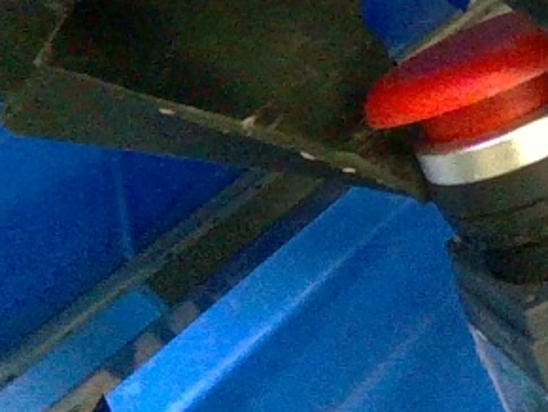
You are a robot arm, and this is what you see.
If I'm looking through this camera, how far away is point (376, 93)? About 4.9 in
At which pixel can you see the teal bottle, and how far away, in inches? I can't see the teal bottle here.
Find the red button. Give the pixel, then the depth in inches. (543, 231), 4.4 in
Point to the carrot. No carrot in view, so I can't say.
